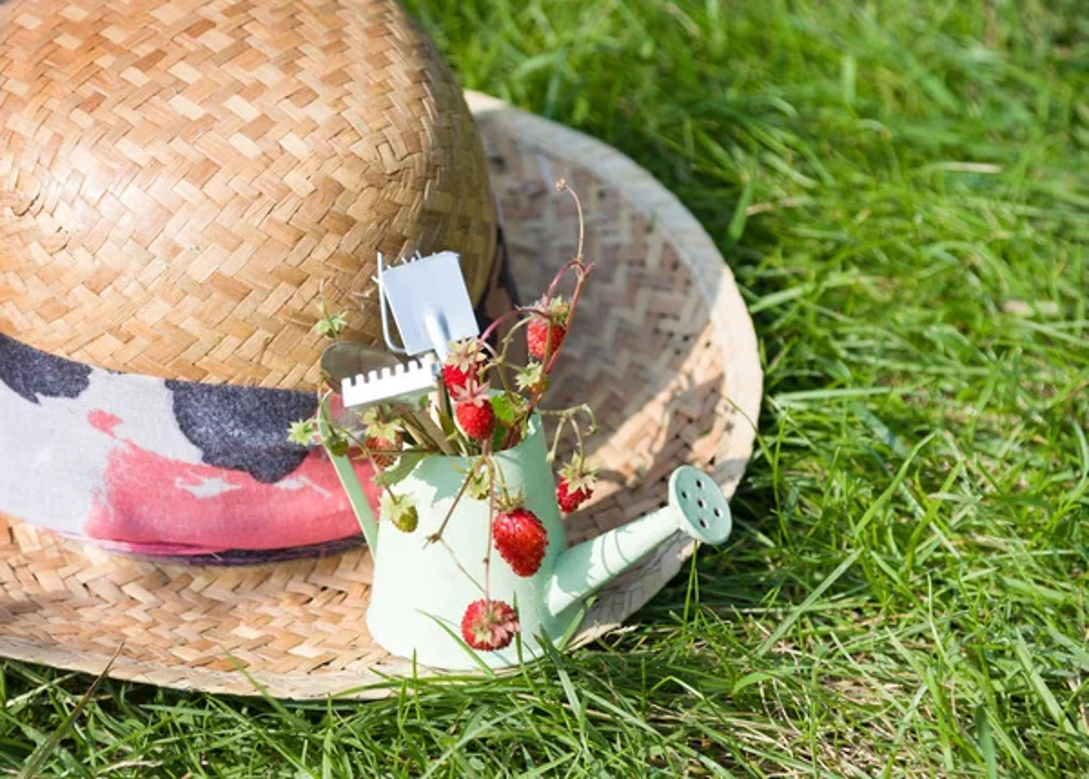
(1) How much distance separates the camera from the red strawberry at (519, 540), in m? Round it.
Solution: About 0.55 metres.
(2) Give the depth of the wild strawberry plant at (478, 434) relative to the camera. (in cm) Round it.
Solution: Somewhere near 54 centimetres.
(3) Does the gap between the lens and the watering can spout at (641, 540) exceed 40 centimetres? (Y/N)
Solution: Y.
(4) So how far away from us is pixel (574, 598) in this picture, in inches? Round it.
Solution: Its depth is about 23 inches.
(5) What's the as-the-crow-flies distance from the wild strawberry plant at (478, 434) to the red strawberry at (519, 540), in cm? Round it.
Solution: ~3 centimetres
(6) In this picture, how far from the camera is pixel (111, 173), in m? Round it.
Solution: It's 0.57 metres away.
